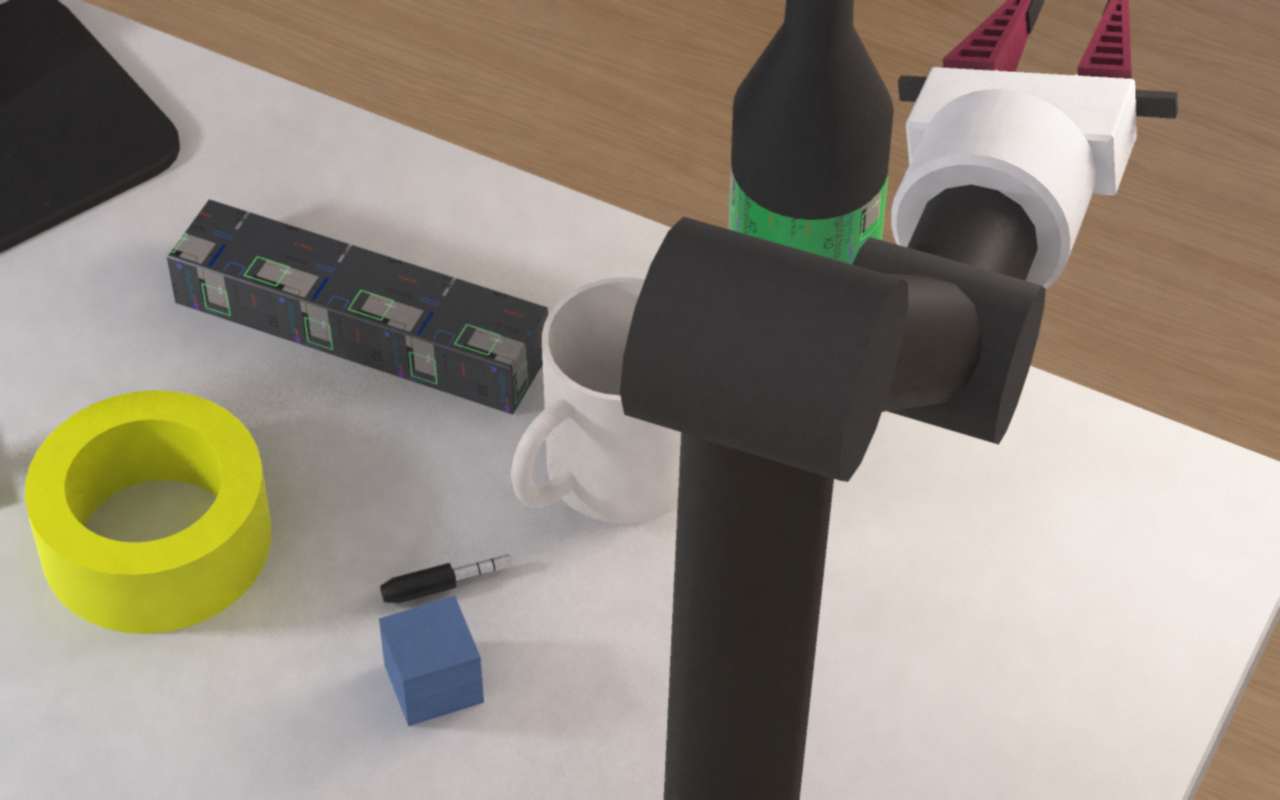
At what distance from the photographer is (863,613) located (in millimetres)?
1380

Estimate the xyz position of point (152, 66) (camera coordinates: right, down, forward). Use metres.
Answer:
(-0.280, -0.191, 1.629)

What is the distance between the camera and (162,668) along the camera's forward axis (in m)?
1.360

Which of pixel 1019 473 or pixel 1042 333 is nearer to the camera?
pixel 1019 473

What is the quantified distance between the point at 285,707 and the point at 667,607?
0.190 meters

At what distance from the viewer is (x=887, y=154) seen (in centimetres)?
134.4

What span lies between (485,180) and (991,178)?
51.4 cm

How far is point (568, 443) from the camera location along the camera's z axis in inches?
54.49

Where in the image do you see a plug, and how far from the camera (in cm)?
(436, 579), 137.9 cm

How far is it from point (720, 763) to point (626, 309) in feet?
1.583

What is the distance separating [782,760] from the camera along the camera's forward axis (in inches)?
37.85

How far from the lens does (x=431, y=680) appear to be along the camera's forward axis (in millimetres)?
1317

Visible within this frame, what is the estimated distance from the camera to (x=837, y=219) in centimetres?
134.5

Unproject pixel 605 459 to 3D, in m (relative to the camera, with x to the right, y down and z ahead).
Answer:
(-0.017, 0.029, 1.378)

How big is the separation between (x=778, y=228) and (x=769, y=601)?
1.584 ft

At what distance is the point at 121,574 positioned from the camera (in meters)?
1.336

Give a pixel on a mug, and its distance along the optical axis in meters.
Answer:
(593, 426), 1.362 meters

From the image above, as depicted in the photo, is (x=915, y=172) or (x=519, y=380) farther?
(x=519, y=380)

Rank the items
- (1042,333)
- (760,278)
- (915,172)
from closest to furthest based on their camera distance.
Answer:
1. (760,278)
2. (915,172)
3. (1042,333)
